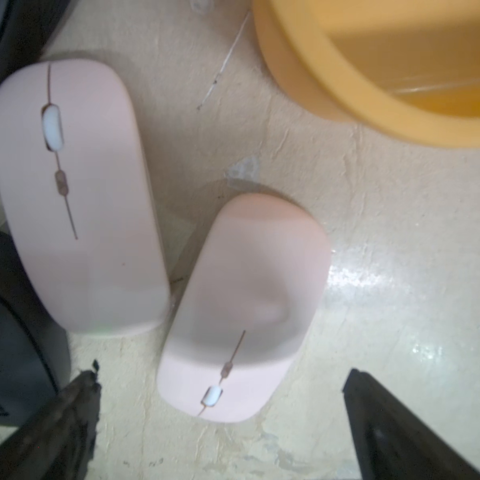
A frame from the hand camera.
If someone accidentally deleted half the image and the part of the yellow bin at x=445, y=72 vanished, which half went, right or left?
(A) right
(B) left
A
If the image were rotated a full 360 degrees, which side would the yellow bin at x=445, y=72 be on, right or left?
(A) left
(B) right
B
